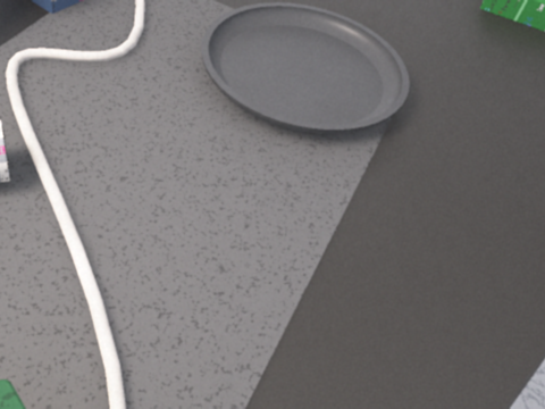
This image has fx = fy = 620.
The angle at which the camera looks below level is 46°.
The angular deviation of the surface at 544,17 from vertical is 0°.
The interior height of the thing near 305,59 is 0.4 in.
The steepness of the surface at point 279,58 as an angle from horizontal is 0°.
